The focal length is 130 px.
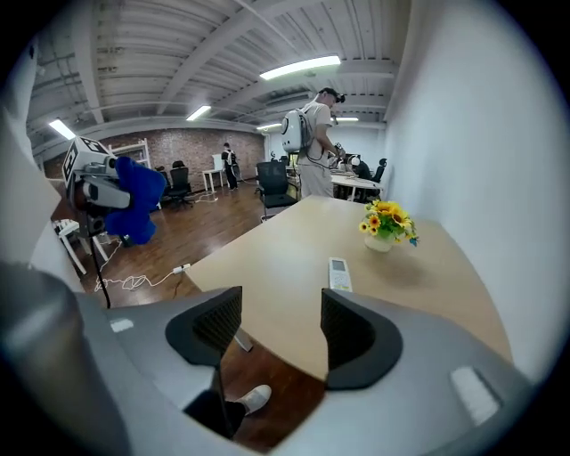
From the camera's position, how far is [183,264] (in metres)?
1.234

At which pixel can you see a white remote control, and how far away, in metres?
[337,274], 0.310 metres

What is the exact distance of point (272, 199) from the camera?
72.61 inches

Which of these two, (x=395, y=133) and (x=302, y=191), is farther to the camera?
(x=395, y=133)

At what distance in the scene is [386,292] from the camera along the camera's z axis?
0.852 feet

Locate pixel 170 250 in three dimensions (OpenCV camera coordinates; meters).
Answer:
(-1.482, 0.341, 1.415)

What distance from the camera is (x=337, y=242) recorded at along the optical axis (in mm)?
462

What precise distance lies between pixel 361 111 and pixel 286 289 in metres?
5.636

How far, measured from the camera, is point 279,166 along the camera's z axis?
1.989 meters

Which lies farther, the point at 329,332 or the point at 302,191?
the point at 302,191

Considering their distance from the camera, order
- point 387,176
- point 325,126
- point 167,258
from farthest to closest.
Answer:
1. point 387,176
2. point 167,258
3. point 325,126

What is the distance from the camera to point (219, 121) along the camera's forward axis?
3.716 metres

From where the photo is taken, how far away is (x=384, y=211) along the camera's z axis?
35.5 centimetres

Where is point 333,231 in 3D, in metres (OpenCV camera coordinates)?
(0.200, 0.028, 0.537)

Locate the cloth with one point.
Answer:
(135, 206)

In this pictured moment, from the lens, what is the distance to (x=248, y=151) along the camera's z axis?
5544 millimetres

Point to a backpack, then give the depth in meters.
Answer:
[293,132], 1.097 meters

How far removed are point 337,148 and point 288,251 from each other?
1.259m

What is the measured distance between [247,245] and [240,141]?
6.068 meters

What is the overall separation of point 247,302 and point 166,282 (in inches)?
52.56
